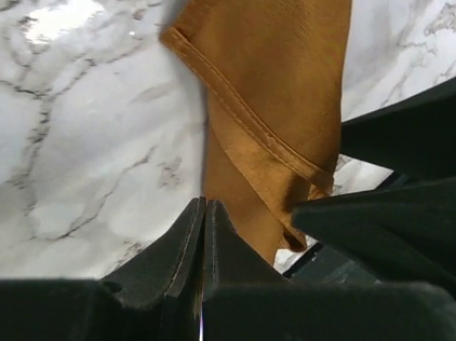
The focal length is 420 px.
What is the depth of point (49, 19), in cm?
13.3
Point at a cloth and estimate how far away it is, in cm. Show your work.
Pixel: (260, 31)
Opposite edges: (189, 66), (341, 78)
Span in the image = √((341 − 189)² + (78 − 66)²) = 152 px
True span ≈ 5.9 cm
Depth = focal length × true span / span in the image = 420 × 5.9 / 152 = 16.3 cm
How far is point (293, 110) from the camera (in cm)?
16.6
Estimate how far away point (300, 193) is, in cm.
19.1
